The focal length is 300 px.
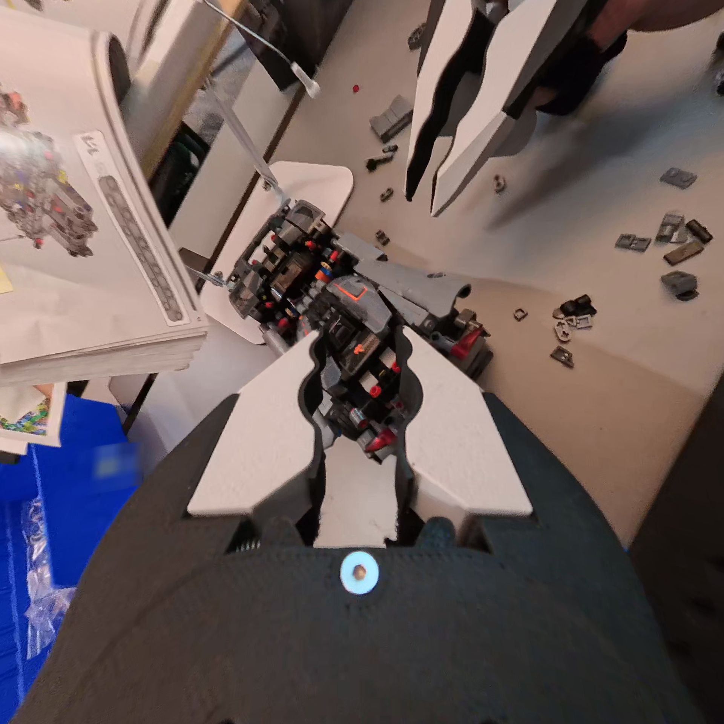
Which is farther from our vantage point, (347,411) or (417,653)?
(347,411)

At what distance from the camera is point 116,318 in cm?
20.8

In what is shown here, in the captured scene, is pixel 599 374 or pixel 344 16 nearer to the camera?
pixel 599 374

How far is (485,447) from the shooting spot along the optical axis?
2.96 inches

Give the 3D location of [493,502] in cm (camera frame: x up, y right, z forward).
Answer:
(-2.9, 2.7, 6.3)

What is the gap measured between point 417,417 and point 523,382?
0.162 meters

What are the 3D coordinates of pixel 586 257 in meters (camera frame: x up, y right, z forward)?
(0.073, 0.157, 0.213)

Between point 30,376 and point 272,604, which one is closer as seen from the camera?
point 272,604

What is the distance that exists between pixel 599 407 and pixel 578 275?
92 mm

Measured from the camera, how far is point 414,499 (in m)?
0.072

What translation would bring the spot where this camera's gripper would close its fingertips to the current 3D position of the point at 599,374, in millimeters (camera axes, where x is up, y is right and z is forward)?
(-23, 152, 42)

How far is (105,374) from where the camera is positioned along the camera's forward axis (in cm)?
23.7

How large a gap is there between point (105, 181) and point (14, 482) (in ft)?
1.682

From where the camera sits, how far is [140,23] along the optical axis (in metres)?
0.194

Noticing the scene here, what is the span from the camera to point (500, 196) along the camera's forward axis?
253mm

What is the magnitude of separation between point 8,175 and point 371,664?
0.904 feet

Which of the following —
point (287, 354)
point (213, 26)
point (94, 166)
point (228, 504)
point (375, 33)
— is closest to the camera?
point (228, 504)

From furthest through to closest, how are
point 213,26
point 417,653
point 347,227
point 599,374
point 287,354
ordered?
point 347,227 > point 213,26 > point 599,374 > point 287,354 > point 417,653

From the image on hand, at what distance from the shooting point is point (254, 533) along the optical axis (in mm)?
64

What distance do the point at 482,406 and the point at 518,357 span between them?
0.153m

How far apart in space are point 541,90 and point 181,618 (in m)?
0.241

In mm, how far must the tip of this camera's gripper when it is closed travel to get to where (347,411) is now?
48

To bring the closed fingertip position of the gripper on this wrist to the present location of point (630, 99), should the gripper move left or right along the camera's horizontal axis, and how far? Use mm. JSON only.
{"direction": "right", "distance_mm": 197}

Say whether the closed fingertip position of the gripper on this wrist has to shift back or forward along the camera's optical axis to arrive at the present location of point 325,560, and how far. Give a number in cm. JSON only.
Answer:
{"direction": "back", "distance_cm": 10.1}

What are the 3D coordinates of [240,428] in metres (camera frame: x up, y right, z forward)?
(-0.018, -0.032, 0.081)

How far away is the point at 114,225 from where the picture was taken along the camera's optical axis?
181mm

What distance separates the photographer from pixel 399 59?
350mm
